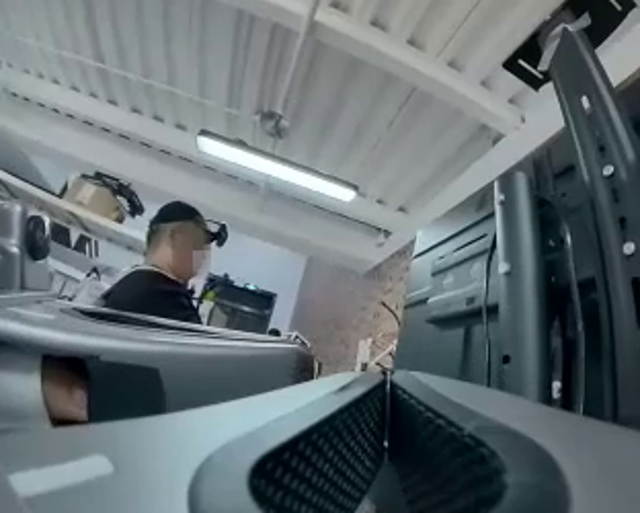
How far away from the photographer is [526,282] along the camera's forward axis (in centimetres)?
24.3

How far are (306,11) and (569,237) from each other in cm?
149.6

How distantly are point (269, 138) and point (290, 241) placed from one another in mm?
1038

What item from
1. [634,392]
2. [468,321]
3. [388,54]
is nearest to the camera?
[634,392]

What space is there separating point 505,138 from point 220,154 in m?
1.79

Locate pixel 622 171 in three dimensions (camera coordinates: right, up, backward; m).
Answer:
(0.271, 0.074, -0.191)

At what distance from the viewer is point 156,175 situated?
2.76 m

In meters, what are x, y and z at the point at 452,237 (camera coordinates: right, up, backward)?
(0.283, 0.040, -0.625)

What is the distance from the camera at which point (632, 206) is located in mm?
176

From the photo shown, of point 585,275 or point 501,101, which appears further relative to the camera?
point 501,101

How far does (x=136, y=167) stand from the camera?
8.952 ft

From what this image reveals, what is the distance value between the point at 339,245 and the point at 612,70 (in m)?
2.55

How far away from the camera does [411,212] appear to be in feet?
9.00

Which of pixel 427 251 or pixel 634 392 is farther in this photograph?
pixel 427 251

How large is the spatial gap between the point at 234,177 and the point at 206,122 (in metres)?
0.65

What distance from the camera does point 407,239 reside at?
8.241 ft

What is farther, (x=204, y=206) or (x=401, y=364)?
(x=204, y=206)

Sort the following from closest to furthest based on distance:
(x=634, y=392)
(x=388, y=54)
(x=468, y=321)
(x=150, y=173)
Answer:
(x=634, y=392) → (x=468, y=321) → (x=388, y=54) → (x=150, y=173)

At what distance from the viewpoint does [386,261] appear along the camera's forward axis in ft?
9.19

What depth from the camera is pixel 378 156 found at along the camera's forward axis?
223.4cm

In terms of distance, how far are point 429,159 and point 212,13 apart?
1.72 metres

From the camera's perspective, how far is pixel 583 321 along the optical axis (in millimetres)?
219

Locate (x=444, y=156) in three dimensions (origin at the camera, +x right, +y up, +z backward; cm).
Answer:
(87.8, 71.9, -203.1)
